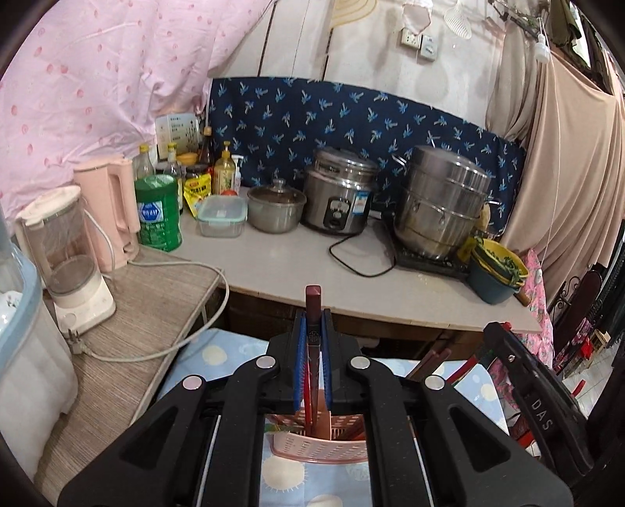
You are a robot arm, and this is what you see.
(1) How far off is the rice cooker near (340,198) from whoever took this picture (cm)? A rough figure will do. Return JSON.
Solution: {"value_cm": 72}
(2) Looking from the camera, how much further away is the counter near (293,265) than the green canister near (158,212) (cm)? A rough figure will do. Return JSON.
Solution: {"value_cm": 14}
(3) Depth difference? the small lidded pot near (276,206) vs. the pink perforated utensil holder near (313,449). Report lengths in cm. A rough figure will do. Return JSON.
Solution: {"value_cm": 48}
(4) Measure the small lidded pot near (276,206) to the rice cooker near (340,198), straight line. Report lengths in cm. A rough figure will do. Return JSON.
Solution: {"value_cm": 19}
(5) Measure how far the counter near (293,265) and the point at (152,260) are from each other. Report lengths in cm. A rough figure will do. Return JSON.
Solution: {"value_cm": 36}
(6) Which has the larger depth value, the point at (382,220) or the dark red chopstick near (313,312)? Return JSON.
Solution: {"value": "point at (382,220)"}
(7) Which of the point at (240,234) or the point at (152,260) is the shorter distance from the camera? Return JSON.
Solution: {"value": "point at (152,260)"}
